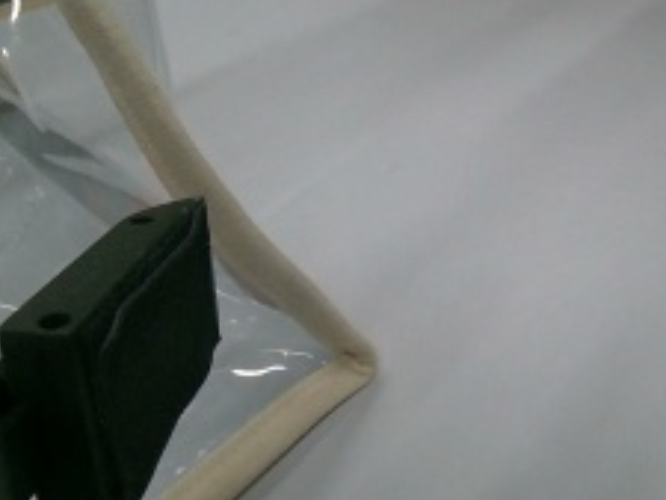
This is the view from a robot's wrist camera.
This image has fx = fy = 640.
### Of the spot at pixel (x=13, y=131) and the spot at pixel (x=90, y=344), which is a longer way from the camera? Format: JSON
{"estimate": "spot at pixel (x=13, y=131)"}

### Please report how much more distance separates the camera from the spot at pixel (x=605, y=72) than from the spot at pixel (x=63, y=300). [centimeters] Round it. Format: JSON
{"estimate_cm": 20}

### Depth to the spot at pixel (x=448, y=400), please. [centimeters] Round it. Format: JSON
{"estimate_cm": 16}

